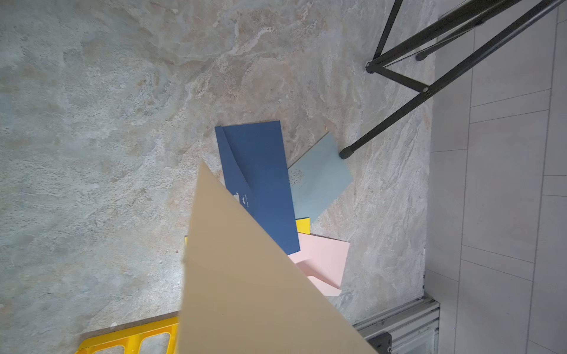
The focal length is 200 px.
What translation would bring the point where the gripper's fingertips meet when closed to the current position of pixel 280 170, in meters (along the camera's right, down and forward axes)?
(0.009, -0.075, 0.247)

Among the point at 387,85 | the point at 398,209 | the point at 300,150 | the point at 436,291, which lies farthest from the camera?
the point at 436,291

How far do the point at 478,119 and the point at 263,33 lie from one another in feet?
1.796

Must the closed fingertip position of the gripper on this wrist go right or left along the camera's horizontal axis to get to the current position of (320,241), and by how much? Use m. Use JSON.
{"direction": "right", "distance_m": 0.088}

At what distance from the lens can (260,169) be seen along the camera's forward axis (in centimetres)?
32.9

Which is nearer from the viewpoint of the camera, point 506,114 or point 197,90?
point 197,90

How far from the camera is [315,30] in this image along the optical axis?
353mm

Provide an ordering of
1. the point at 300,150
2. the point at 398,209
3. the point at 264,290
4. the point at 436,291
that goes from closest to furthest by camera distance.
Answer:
1. the point at 264,290
2. the point at 300,150
3. the point at 398,209
4. the point at 436,291

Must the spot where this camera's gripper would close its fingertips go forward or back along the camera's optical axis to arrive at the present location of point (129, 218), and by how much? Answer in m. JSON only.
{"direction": "forward", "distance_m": 0.168}

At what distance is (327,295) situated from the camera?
407mm

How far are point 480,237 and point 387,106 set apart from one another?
39.2 cm

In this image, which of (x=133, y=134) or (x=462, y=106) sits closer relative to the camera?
(x=133, y=134)

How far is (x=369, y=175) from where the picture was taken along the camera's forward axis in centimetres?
43.2

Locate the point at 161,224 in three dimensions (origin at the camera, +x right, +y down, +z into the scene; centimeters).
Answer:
(-16.0, 5.1, 27.9)

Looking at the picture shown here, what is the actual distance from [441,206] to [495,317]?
263 mm

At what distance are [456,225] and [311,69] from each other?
548 millimetres

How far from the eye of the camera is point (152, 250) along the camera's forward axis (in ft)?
0.908

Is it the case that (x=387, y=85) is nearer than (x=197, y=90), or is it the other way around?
(x=197, y=90)

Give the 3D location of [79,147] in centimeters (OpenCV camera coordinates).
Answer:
(-23.5, -4.4, 23.8)

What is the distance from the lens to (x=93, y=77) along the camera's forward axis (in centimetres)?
23.8

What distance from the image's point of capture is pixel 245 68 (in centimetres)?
30.8

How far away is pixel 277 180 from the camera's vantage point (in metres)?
0.341

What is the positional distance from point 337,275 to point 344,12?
48.5 cm

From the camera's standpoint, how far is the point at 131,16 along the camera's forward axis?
0.248 meters

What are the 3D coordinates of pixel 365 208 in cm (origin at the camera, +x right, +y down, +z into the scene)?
(19.8, 4.7, 43.5)

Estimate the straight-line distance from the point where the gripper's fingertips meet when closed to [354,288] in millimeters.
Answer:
419

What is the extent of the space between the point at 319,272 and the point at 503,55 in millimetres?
607
